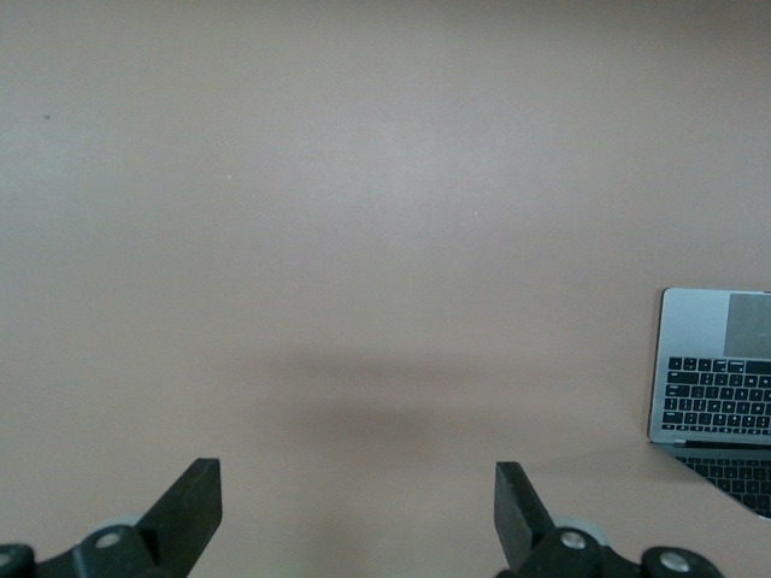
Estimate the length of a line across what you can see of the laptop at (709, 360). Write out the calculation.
Physical size ≈ 23.9 cm
Endpoints: (709, 289), (709, 481)
Apparent size = 481 - 289 = 192 px
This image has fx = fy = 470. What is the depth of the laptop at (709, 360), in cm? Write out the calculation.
Distance = focal length * physical size / apparent size = 470 * 23.9 / 192 = 58.5 cm
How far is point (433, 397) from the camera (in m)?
0.636
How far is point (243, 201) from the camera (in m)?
0.622
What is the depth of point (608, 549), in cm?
10.7
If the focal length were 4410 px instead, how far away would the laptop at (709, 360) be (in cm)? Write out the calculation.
Distance = focal length * physical size / apparent size = 4410 * 23.9 / 192 = 549.0 cm
